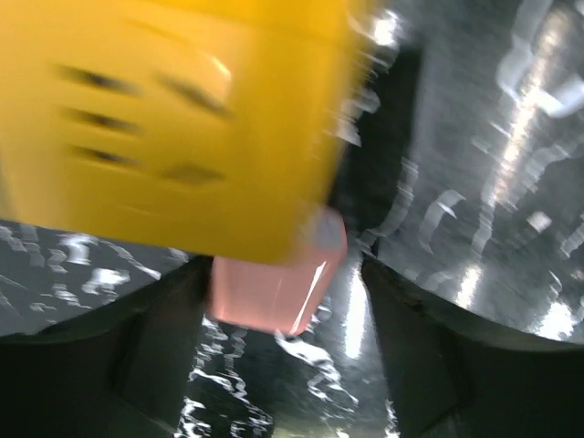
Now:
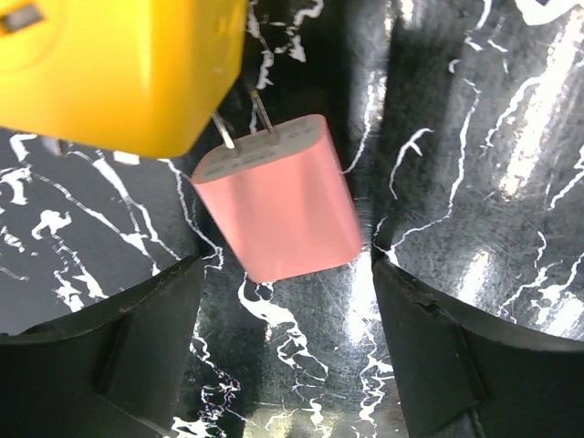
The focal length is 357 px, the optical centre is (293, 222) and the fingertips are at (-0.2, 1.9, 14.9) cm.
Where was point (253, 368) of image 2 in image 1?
[285, 402]
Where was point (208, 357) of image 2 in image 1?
[244, 395]
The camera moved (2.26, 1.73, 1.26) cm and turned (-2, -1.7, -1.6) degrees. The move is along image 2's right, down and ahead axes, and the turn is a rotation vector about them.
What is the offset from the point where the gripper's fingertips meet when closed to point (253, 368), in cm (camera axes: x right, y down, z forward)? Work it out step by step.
Match in image 1: (285, 402)
Lens distortion: small
Corrected for the turn = (285, 402) rotated by (2, 1.7, 1.6) degrees = (291, 386)
Shift in x = 291 - 253 = 38 px
Pixels from centre = 291 - 293 = -2 px
Depth = (focal length * move right - pixels from centre * move ahead) / shift = (357 * 2.26 - (-2) * 1.26) / 38 = (806.82 - (-2.52)) / 38 = 809.34 / 38 = 21.3 cm
Right of the camera = (x - centre x) * depth / focal length = (253 - 293) * 21.3 / 357 = -2.4 cm
Down from the camera = (y - centre y) * depth / focal length = (368 - 222) * 21.3 / 357 = 8.7 cm
From the fingertips = (right, down, depth) - fingertips = (-2.4, 8.7, 21.3) - (-0.2, 1.9, 14.9) = (-2.2, 6.8, 6.4) cm
Would the fingertips close on that exact spot? no
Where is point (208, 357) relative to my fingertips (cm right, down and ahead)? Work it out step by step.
Match in image 1: (244, 395)
Lens distortion: small
Corrected for the turn = (244, 395) rotated by (2, 1.7, 1.6) degrees = (251, 378)
Shift in x = 251 - 208 = 43 px
Pixels from centre = 251 - 293 = -42 px
Depth = (focal length * move right - pixels from centre * move ahead) / shift = (357 * 2.26 - (-42) * 1.26) / 43 = (806.82 - (-52.92)) / 43 = 859.74 / 43 = 20.0 cm
Right of the camera = (x - centre x) * depth / focal length = (208 - 293) * 20.0 / 357 = -4.8 cm
Down from the camera = (y - centre y) * depth / focal length = (357 - 222) * 20.0 / 357 = 7.6 cm
From the fingertips = (right, down, depth) - fingertips = (-4.8, 7.6, 20.0) - (-0.2, 1.9, 14.9) = (-4.6, 5.7, 5.1) cm
Would the fingertips close on that exact spot? no
